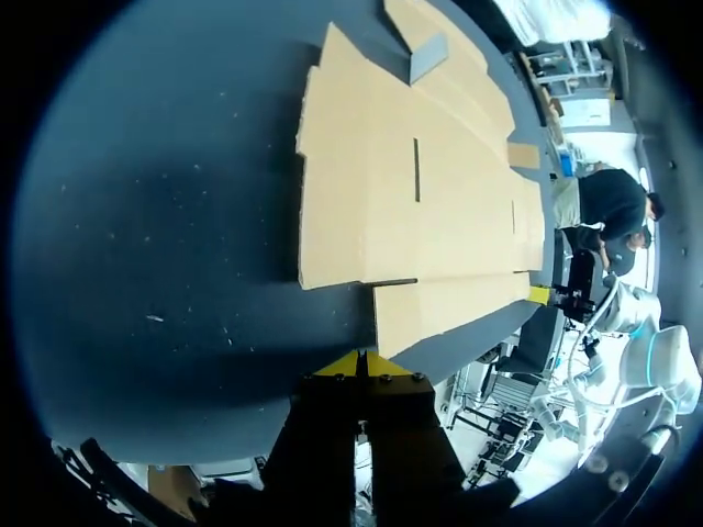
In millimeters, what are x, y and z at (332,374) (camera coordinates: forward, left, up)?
(82, 11, -40)

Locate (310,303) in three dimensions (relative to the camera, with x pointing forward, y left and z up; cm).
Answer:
(9.9, 2.2, -1.4)

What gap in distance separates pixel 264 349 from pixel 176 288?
45 millimetres

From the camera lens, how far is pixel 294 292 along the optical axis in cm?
9.5

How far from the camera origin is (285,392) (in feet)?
0.31

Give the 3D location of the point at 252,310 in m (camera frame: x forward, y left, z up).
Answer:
(0.084, 0.044, -0.016)

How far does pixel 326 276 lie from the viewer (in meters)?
0.09

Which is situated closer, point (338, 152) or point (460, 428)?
point (338, 152)

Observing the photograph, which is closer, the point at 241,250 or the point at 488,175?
the point at 241,250

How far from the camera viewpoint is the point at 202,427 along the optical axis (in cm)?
6.9

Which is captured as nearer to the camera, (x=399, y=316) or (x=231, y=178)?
(x=231, y=178)

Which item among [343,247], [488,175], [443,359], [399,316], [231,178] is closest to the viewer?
[231,178]

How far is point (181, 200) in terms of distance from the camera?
0.209 ft

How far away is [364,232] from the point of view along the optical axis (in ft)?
0.36

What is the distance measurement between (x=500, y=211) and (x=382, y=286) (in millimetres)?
186

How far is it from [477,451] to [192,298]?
177.54 inches

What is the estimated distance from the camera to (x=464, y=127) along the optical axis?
0.554ft

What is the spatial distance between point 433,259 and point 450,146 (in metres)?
0.10

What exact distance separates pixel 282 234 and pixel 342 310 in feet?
0.15

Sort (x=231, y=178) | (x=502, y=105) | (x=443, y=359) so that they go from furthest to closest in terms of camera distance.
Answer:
(x=502, y=105)
(x=443, y=359)
(x=231, y=178)

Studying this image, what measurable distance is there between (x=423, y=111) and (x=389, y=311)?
5.57 inches

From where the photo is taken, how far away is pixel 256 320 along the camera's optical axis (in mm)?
86

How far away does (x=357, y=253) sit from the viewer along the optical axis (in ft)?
0.35
